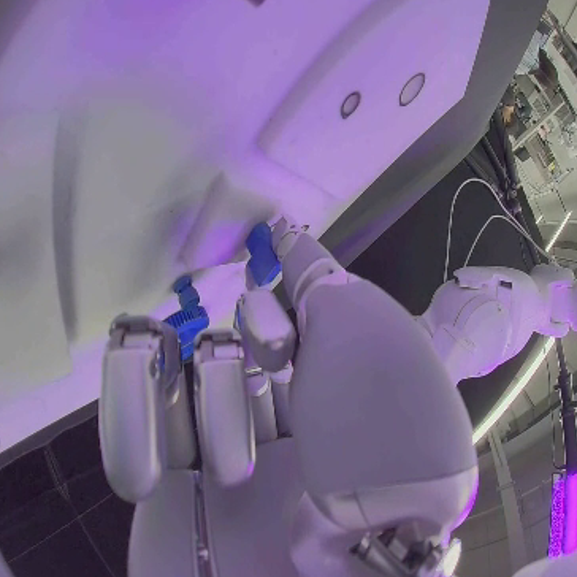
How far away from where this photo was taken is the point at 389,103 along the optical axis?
9.8cm

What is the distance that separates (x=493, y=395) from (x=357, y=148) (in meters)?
1.362

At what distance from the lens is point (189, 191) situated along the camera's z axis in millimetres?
85

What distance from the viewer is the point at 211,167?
3.29 inches

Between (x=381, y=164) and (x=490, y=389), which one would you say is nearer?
(x=381, y=164)

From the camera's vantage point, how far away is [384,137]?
13.0 cm

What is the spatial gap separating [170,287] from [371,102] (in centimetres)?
14.7

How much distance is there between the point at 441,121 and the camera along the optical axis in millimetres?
167

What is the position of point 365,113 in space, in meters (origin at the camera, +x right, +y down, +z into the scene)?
(0.039, -0.076, 0.096)

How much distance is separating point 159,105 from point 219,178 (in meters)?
0.042

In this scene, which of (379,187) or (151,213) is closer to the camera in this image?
(151,213)

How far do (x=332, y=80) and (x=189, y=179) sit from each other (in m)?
0.066

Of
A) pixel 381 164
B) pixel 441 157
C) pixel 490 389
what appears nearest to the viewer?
pixel 381 164

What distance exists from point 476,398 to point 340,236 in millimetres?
1155

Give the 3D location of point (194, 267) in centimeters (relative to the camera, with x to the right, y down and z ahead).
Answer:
(-5.6, -1.1, 12.1)

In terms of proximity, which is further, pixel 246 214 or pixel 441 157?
pixel 441 157

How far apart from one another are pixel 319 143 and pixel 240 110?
0.149ft

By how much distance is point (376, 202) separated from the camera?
0.279m

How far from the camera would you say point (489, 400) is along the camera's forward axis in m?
0.772

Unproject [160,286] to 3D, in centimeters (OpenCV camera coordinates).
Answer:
(-7.9, -0.2, 12.1)

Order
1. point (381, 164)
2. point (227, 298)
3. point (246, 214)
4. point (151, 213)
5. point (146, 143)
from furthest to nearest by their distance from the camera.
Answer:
point (227, 298) → point (381, 164) → point (246, 214) → point (151, 213) → point (146, 143)

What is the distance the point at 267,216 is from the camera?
0.132 m

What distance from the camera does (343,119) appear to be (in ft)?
0.306
